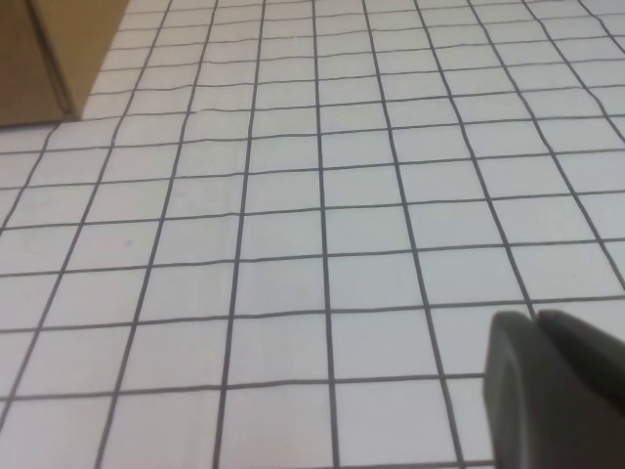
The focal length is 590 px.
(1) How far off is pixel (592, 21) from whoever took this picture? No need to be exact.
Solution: I'd say 49 centimeters.
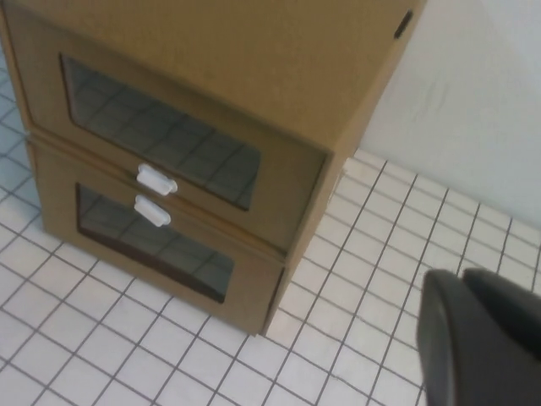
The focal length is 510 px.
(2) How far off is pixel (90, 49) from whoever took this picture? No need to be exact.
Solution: I'd say 39 centimeters.
